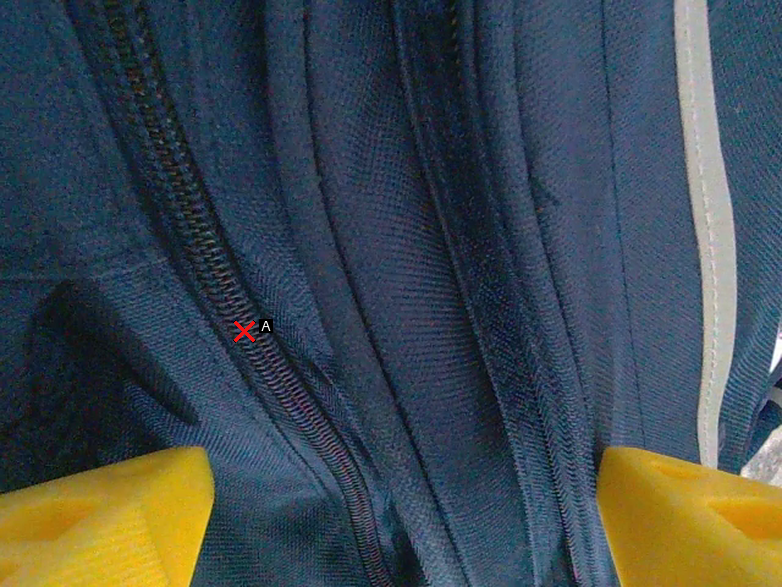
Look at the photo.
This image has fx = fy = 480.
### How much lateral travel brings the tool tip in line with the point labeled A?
Close to 1.1 inches left.

